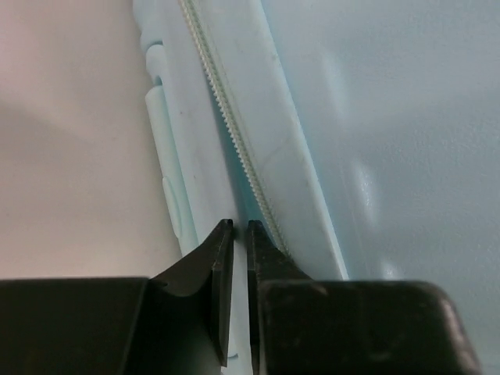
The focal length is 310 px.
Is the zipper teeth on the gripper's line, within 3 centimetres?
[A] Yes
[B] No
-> B
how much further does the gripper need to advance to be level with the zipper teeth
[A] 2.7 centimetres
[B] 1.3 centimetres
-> B
